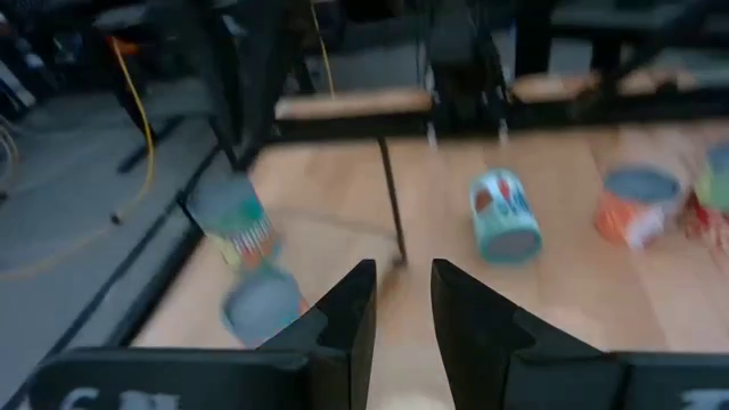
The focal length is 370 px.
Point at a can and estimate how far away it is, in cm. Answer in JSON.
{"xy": [505, 221], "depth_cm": 35.7}
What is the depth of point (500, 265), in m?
0.392
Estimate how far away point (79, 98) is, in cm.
339.9
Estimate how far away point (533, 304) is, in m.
0.352
